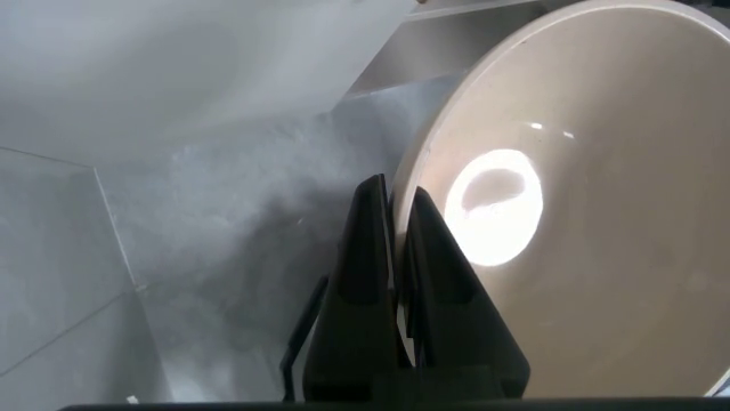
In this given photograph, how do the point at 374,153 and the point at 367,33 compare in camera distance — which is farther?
the point at 374,153

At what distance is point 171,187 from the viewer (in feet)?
2.314

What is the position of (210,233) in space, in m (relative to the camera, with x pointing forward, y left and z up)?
(0.731, 0.304, -0.048)

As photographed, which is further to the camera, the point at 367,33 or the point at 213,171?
the point at 213,171

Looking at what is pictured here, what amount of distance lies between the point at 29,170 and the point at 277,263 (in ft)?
1.394

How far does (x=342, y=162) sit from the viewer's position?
31.97 inches

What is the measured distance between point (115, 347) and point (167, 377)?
194mm

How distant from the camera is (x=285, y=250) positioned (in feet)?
2.558

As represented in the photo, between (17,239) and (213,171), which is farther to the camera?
(213,171)

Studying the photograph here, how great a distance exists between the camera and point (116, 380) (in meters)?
0.540

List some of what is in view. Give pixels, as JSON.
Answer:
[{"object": "big bowl", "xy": [570, 228]}]

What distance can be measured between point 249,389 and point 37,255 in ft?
1.614

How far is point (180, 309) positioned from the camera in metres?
0.723

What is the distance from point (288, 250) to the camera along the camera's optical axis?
78.1cm

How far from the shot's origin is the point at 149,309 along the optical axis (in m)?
0.701

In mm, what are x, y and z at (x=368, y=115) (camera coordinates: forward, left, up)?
(831, -9, 207)

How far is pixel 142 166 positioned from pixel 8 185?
10.44 inches

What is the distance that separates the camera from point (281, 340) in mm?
789
